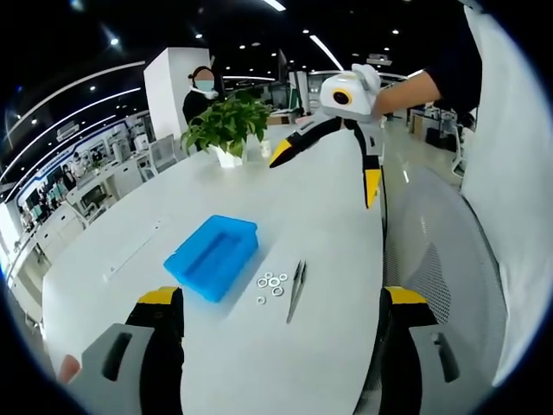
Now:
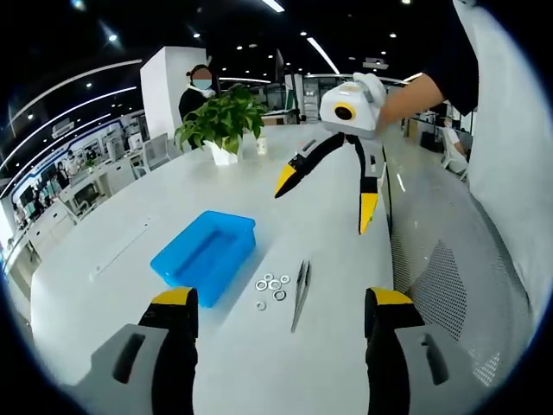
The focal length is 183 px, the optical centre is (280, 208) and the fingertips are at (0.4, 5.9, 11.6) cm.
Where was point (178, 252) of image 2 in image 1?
[189, 253]
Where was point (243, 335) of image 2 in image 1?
[245, 327]
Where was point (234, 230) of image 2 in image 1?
[239, 233]
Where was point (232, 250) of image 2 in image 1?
[237, 251]
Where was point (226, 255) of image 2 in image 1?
[232, 256]
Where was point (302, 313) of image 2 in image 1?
[297, 308]
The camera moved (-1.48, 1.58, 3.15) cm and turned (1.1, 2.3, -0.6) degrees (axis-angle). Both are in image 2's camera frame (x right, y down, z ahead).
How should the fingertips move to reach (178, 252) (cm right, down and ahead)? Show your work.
In image 1: (189, 253)
Lens distortion: too large to triangulate
Depth by eye ≈ 28.8 cm
Right of the camera ≈ -18.4 cm
Down from the camera ≈ 8.0 cm
Offset = (right, down, depth) - fingertips = (-18.4, 8.0, 28.8) - (0.4, 5.9, 11.6) = (-18.8, 2.1, 17.2) cm
If I closed now, would that point be between the fingertips? no
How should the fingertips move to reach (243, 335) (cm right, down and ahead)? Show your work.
In image 1: (245, 327)
Lens distortion: too large to triangulate
Depth by eye ≈ 18.9 cm
Right of the camera ≈ -4.7 cm
Down from the camera ≈ 16.2 cm
Offset = (right, down, depth) - fingertips = (-4.7, 16.2, 18.9) - (0.4, 5.9, 11.6) = (-5.1, 10.3, 7.3) cm
If I closed now, would that point be between the fingertips? no
